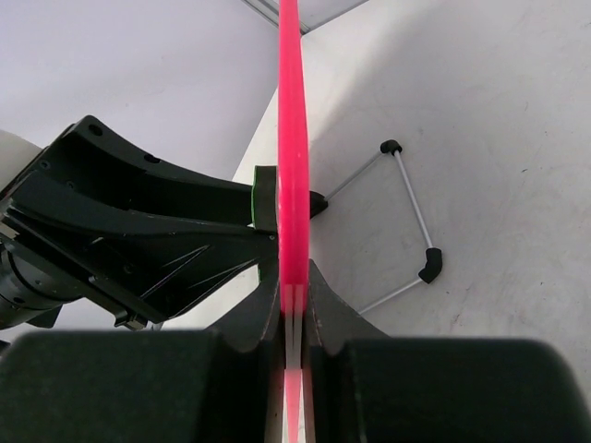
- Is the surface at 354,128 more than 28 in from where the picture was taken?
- No.
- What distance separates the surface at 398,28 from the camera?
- 0.433 m.
